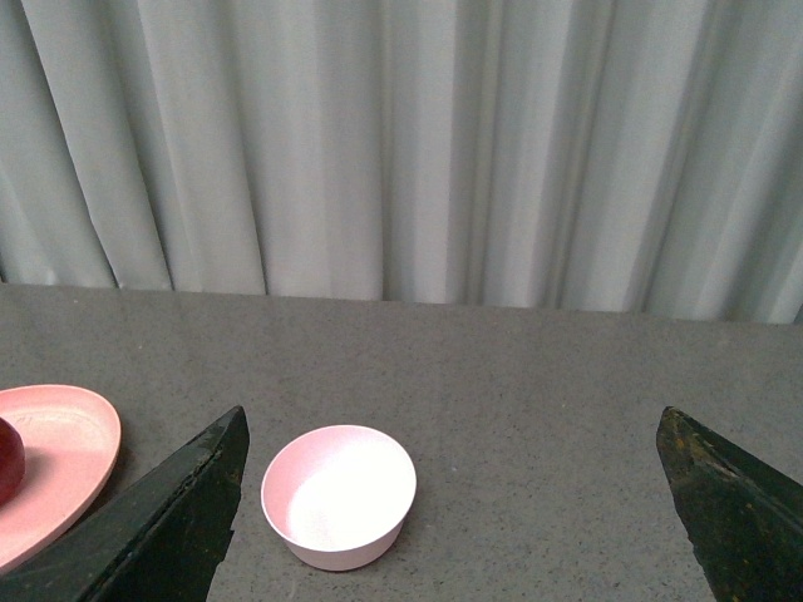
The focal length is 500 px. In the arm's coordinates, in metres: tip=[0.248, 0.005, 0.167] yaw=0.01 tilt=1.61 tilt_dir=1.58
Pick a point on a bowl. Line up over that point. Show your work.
Bowl: at (340, 496)
Going straight down, the gripper lands: below the image
Gap right in the image ~ -0.068 m
Gap up in the image ~ 0.235 m
Image right, in the arm's axes = (cos(yaw), sin(yaw)) = (cos(0.01), sin(0.01)) = (1.000, 0.010)
Image up, in the arm's axes = (-sin(yaw), cos(yaw)) = (-0.010, 1.000)
Move = gap right * image right + gap up * image up = -0.068 * (1.000, 0.010) + 0.235 * (-0.010, 1.000) = (-0.070, 0.234) m
Target = tip + move = (0.248, 0.005) + (-0.070, 0.234) = (0.178, 0.239) m
Length of the move = sqrt((-0.070)**2 + 0.234**2) = 0.244 m
Lined up before moving (within 0.02 m)? 0.244 >= 0.02, so no
